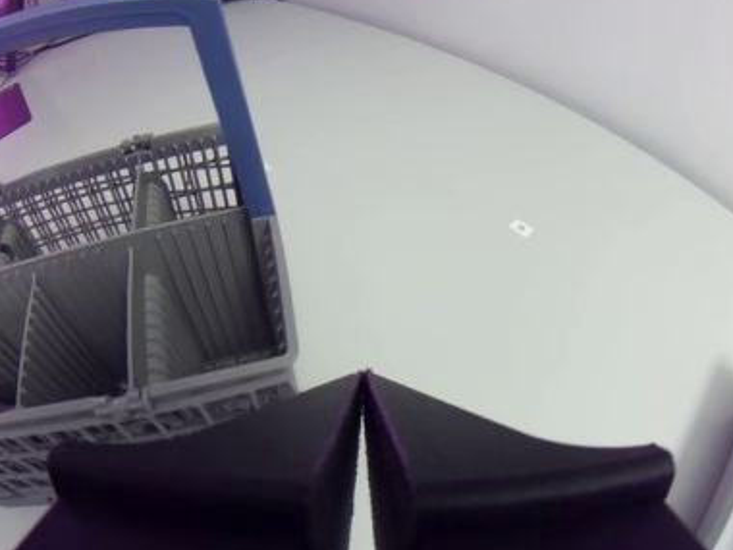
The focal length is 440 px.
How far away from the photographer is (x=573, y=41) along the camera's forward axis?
0.450 m

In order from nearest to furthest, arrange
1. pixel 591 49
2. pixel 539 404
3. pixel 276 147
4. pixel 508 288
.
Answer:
pixel 539 404 < pixel 508 288 < pixel 276 147 < pixel 591 49

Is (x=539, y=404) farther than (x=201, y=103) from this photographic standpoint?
No

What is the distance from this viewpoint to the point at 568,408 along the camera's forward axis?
0.801 ft

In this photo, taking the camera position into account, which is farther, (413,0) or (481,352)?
(413,0)

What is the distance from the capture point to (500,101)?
1.604 ft

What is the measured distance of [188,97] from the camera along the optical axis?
18.76 inches

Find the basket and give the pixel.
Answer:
(78,300)

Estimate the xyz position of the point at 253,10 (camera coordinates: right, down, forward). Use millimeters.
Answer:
(-219, -511, 719)

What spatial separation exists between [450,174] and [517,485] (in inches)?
14.49

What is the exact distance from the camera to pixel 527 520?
4.0 cm

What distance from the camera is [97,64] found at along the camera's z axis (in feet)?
1.896

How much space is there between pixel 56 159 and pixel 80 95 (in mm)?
178

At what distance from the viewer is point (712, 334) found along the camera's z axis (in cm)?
27.9

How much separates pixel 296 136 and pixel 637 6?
16.52 inches

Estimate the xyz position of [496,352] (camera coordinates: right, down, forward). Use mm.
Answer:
(83, 50, 270)

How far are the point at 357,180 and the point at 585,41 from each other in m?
0.352

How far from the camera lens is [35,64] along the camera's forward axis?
0.624m
